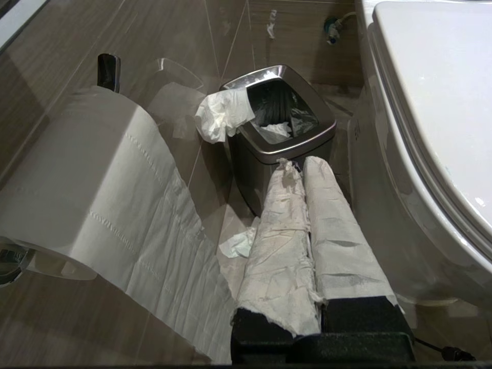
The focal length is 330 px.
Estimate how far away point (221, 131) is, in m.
0.603
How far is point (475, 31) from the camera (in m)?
0.488
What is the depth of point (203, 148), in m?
0.629
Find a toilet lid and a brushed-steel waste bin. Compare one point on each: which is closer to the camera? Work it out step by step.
Toilet lid: pixel (491, 63), depth ≈ 45.0 cm
Brushed-steel waste bin: pixel (290, 108), depth ≈ 73.0 cm
Compare the depths: 45.0 < 73.0
Closer to the camera: toilet lid
